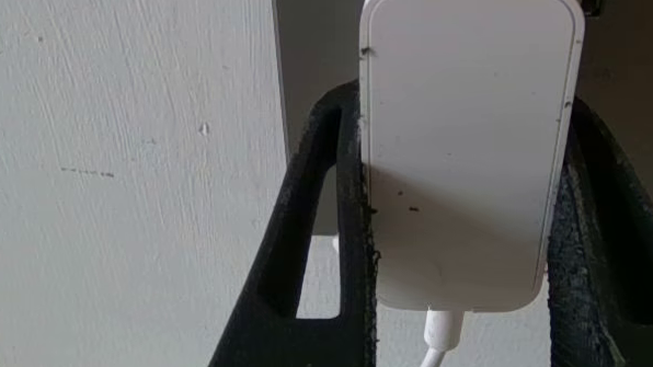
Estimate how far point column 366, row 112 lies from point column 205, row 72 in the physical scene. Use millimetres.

67

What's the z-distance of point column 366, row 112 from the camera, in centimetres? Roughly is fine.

10

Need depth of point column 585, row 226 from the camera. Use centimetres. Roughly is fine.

9

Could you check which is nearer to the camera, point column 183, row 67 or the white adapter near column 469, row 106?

white adapter near column 469, row 106

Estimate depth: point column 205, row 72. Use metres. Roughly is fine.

0.16

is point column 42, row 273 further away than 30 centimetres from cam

No

